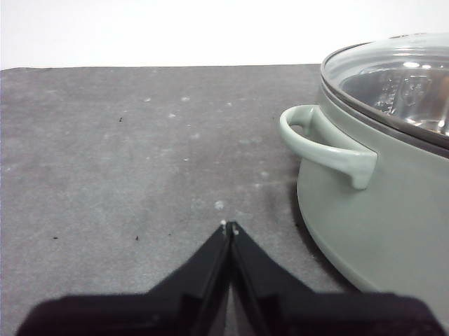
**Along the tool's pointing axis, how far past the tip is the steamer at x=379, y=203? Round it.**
About 5 centimetres

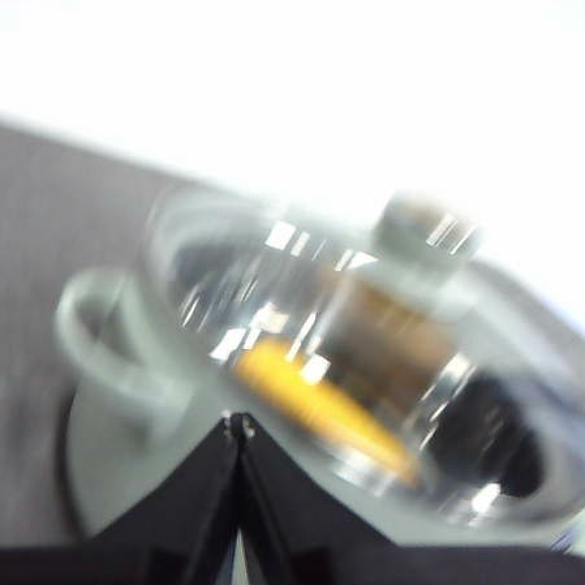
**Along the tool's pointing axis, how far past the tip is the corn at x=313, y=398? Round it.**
About 17 centimetres

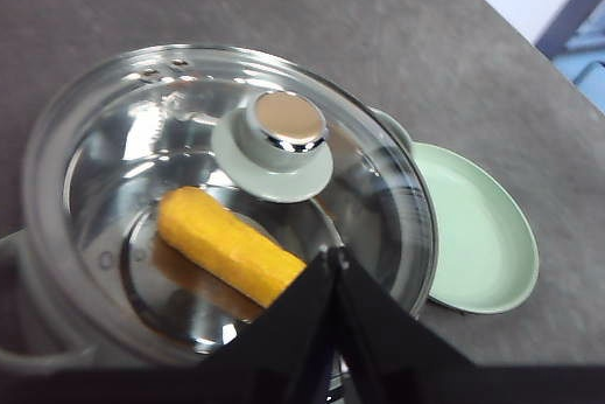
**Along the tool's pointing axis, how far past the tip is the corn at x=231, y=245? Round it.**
About 18 centimetres

